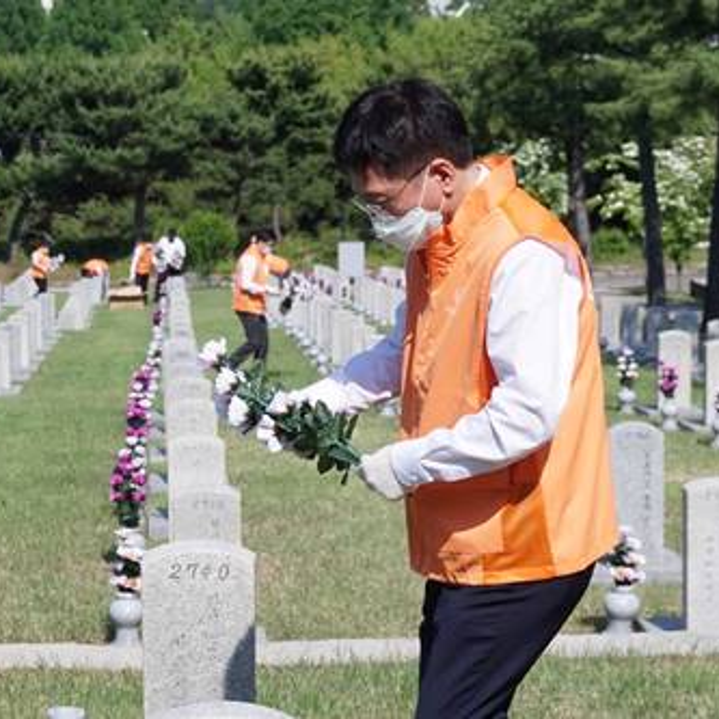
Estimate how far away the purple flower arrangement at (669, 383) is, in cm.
1852.3
